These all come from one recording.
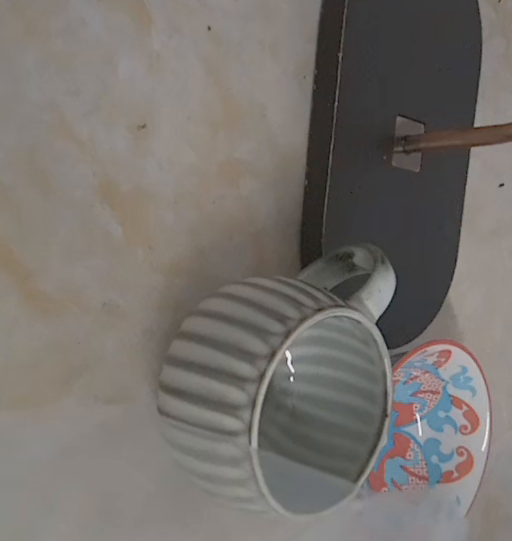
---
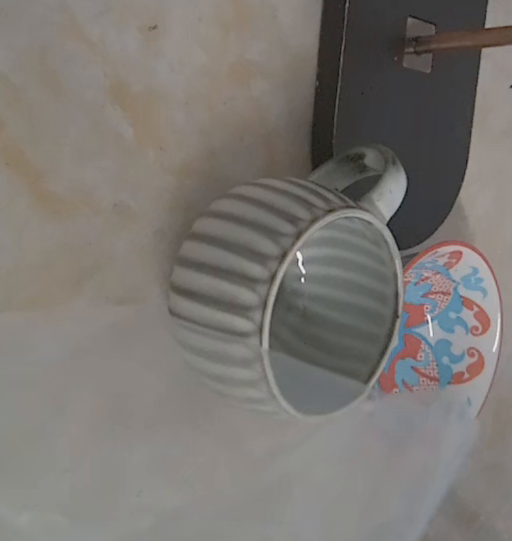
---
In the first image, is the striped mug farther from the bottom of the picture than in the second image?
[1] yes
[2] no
2

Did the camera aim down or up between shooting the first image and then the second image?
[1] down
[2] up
1

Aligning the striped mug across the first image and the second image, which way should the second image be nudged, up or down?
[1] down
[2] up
1

